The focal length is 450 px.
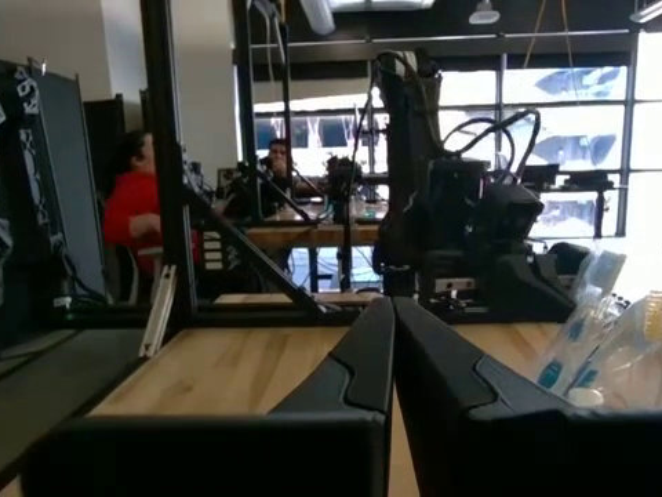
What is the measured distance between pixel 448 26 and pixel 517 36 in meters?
0.602

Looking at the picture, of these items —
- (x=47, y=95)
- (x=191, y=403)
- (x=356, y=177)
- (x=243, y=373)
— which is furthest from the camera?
(x=47, y=95)

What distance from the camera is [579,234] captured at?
385.1 cm

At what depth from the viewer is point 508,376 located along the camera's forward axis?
66mm

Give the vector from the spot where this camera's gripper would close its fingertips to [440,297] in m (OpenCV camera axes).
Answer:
(0.079, 0.025, 0.277)

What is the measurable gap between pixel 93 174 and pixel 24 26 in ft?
3.581

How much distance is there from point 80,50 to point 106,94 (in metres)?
0.338

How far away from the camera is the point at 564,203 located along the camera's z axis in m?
3.806

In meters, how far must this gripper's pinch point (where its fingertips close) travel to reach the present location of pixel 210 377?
0.510

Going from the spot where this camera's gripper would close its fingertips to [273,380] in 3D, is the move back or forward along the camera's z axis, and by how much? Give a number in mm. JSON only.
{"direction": "forward", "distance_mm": 447}

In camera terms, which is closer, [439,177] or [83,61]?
[439,177]

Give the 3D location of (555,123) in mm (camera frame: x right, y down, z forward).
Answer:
(2072, -1153, 3989)

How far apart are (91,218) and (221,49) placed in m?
1.625

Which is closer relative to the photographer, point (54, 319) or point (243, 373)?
point (243, 373)

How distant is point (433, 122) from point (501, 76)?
388.6 centimetres

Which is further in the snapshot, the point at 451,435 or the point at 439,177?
the point at 439,177

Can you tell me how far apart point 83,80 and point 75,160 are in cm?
66.8

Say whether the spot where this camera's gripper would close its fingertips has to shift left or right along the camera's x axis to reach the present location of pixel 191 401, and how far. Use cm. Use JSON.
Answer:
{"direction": "left", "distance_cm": 17.4}

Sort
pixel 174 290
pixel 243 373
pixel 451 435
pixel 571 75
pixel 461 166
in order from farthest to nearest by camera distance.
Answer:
pixel 571 75 → pixel 174 290 → pixel 243 373 → pixel 461 166 → pixel 451 435

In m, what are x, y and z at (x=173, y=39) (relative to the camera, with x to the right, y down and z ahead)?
(-0.234, -0.312, 0.674)

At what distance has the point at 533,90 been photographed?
3912 millimetres

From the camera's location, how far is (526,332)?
2.144 ft

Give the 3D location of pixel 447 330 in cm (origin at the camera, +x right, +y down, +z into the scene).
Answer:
(2.2, 1.6, 8.4)

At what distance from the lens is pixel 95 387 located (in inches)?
22.88

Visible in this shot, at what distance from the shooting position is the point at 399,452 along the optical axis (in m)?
0.407

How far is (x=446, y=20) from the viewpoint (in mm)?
3729

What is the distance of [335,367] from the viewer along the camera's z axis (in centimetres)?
7.0
